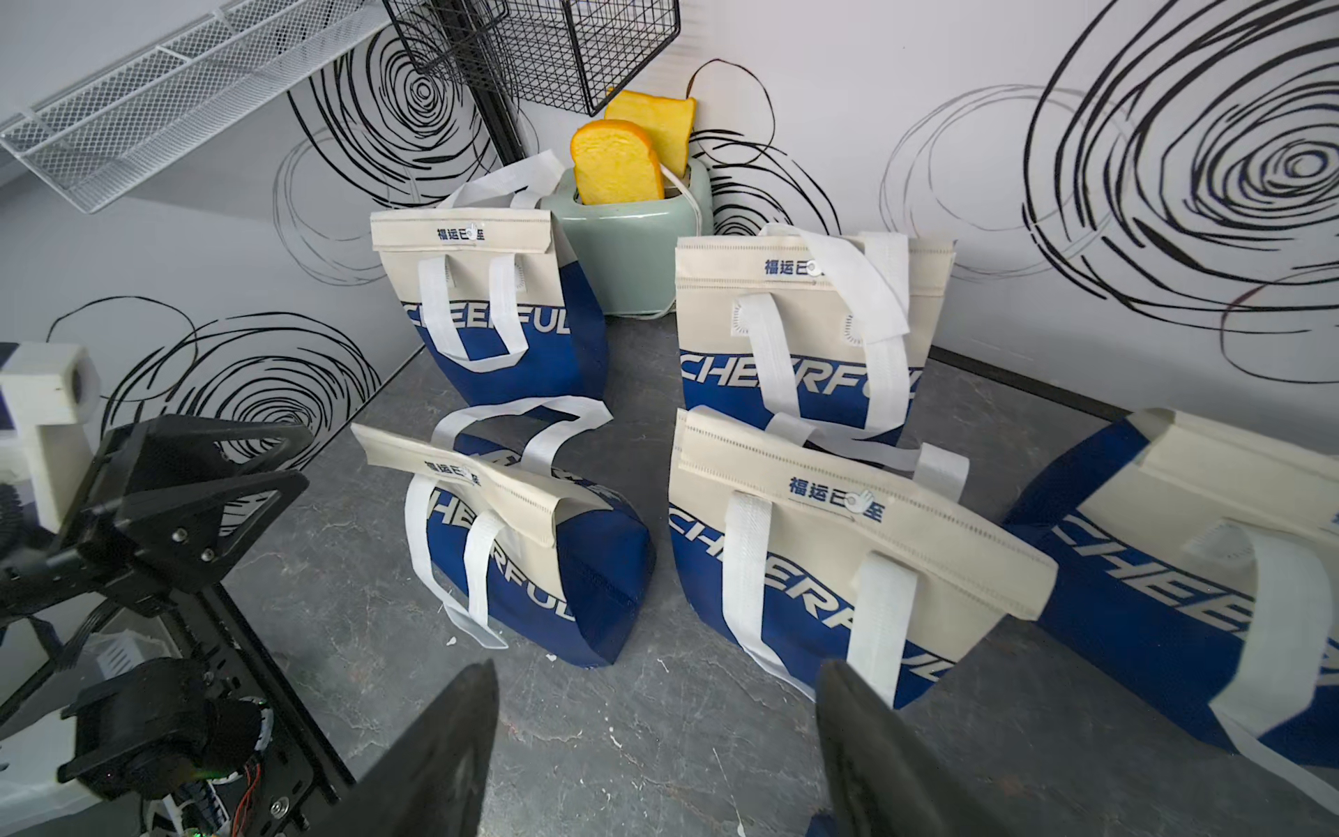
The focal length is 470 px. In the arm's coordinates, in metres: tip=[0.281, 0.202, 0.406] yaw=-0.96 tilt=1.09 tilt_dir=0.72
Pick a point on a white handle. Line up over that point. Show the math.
White handle: at (504, 274)
Where the gripper would land: (744, 751)
Error right in the picture ≈ -0.177 m
Error up in the picture ≈ 0.336 m
Picture right, in the arm's axes = (cos(yaw), sin(yaw)) = (cos(-0.96), sin(-0.96)) = (0.574, -0.819)
Picture up, in the arm's axes = (-sin(yaw), cos(yaw)) = (0.819, 0.574)
Move = error right × picture right + error up × picture up = -0.177 × (0.574, -0.819) + 0.336 × (0.819, 0.574) = (0.174, 0.338) m
Target = tip + move = (0.281, 0.202) + (0.174, 0.338) = (0.455, 0.540) m
Distance to move = √(0.174² + 0.338²) = 0.380 m
Lined up already (within 0.02 m)? 0.380 ≥ 0.02, so no
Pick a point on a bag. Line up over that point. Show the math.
Bag: at (490, 503)
Where the gripper would land: (744, 751)
Error right in the picture ≈ -0.148 m
Error up in the picture ≈ 0.123 m
Picture right, in the arm's axes = (cos(yaw), sin(yaw)) = (cos(-0.96), sin(-0.96)) = (0.574, -0.819)
Picture up, in the arm's axes = (-sin(yaw), cos(yaw)) = (0.819, 0.574)
Move = error right × picture right + error up × picture up = -0.148 × (0.574, -0.819) + 0.123 × (0.819, 0.574) = (0.016, 0.192) m
Target = tip + move = (0.281, 0.202) + (0.016, 0.192) = (0.297, 0.394) m
Distance to move = √(0.016² + 0.192²) = 0.193 m
Lined up already (within 0.02 m)? 0.193 ≥ 0.02, so no
